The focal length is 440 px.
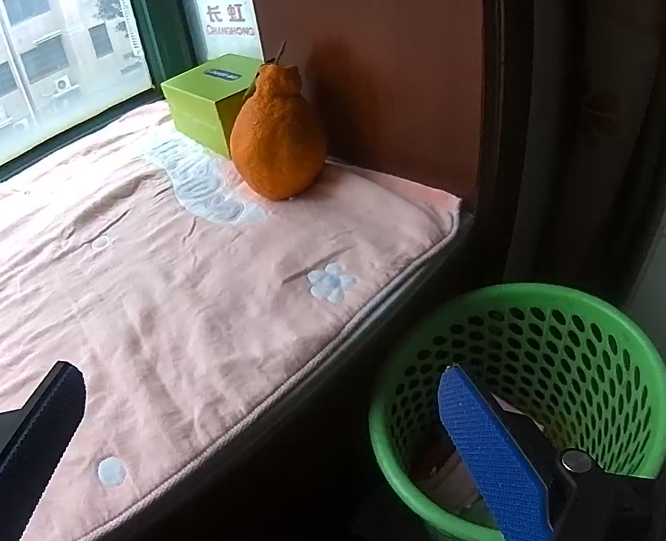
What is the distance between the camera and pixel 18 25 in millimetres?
588

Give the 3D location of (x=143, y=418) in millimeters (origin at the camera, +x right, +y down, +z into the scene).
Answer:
(-135, 112, 291)

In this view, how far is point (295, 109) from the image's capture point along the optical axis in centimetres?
43.8

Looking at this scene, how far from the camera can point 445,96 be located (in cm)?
37.5

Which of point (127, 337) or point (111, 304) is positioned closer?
point (127, 337)

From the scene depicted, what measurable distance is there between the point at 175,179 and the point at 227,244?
19.2 centimetres

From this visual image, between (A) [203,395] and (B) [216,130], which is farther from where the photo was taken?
(B) [216,130]

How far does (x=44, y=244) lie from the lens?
0.48 meters

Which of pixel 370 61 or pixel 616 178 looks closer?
pixel 370 61

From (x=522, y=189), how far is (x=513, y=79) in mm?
178

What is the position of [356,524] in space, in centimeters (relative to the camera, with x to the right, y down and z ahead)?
(4.1, 31.6, 48.7)

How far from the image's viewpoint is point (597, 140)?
559mm

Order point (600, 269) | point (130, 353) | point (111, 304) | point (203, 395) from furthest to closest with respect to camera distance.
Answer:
1. point (600, 269)
2. point (111, 304)
3. point (130, 353)
4. point (203, 395)

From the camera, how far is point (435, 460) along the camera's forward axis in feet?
1.43

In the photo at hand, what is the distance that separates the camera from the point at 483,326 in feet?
1.46

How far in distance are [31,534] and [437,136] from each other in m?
0.48

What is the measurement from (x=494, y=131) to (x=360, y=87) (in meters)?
0.15

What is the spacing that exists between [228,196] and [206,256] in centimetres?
11.2

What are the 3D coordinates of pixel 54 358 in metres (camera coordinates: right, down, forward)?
(-0.250, 0.085, 0.339)

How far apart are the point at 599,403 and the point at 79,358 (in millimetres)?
515

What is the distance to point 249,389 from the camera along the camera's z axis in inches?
12.01

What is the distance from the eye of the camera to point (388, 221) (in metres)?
0.43

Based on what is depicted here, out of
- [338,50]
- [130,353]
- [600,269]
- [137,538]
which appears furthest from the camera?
[600,269]
